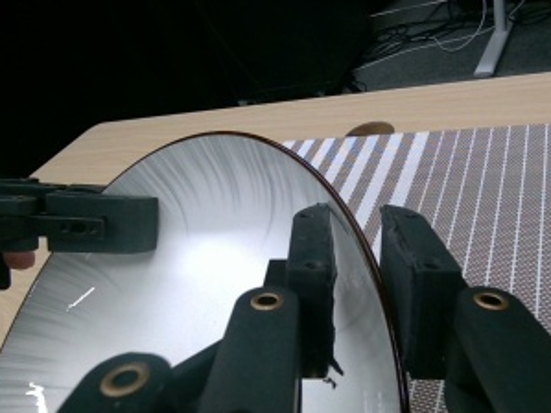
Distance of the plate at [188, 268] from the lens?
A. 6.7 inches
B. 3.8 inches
A.
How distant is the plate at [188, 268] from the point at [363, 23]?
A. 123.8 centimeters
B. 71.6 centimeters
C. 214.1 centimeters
C.
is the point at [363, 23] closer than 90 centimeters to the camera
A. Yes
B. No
B.
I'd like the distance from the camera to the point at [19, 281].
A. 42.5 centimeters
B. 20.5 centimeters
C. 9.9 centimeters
A.
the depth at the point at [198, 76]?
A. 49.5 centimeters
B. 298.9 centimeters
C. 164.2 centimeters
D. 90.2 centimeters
C.
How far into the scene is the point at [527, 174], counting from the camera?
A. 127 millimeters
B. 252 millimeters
B.
